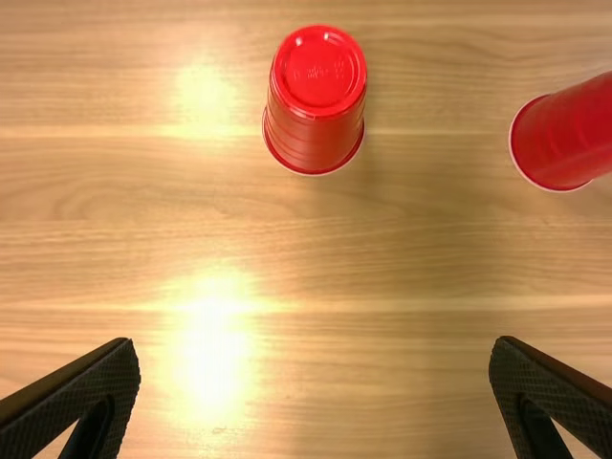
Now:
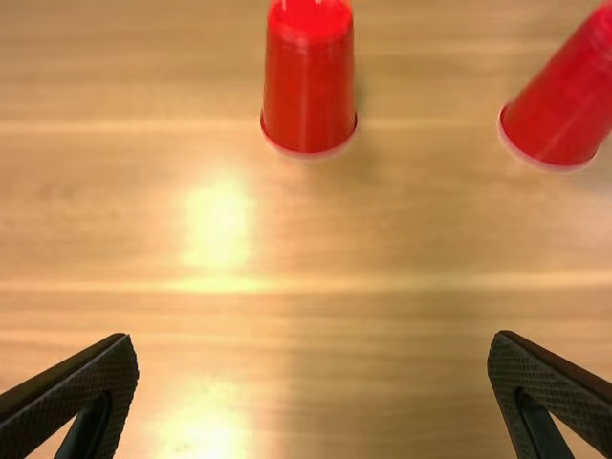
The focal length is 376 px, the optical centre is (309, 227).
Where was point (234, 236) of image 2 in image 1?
[244, 260]
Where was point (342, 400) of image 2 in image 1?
[335, 396]
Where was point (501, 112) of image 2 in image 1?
[515, 117]
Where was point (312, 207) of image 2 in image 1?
[315, 231]
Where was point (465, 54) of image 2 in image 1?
[492, 32]
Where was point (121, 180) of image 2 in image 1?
[129, 200]
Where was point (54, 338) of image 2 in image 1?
hidden
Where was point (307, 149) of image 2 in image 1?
[311, 170]
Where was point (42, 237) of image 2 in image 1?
[69, 261]
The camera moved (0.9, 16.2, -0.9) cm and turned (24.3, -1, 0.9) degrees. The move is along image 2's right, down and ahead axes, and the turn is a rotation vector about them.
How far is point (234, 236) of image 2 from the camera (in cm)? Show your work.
Match in image 1: (244, 260)
Lens distortion: small
Corrected for the turn = (244, 260) rotated by (-24.3, 1, -0.9) degrees = (244, 439)
Shift in y = 439 - 236 = 203 px
Pixels from centre = 439 - 227 = 212 px
Depth = (focal length * move down - pixels from centre * move ahead) / shift = (376 * 16.2 - 212 * (-0.9)) / 203 = (6091.2 - (-190.8)) / 203 = 6282 / 203 = 30.9 cm
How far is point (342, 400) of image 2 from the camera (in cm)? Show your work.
Match in image 1: (335, 396)
Lens distortion: small
Corrected for the turn = (335, 396) rotated by (-24.3, 1, -0.9) degrees = (358, 652)
Shift in y = 652 - 400 = 252 px
Pixels from centre = 652 - 227 = 425 px
Depth = (focal length * move down - pixels from centre * move ahead) / shift = (376 * 16.2 - 425 * (-0.9)) / 252 = (6091.2 - (-382.5)) / 252 = 6473.7 / 252 = 25.7 cm
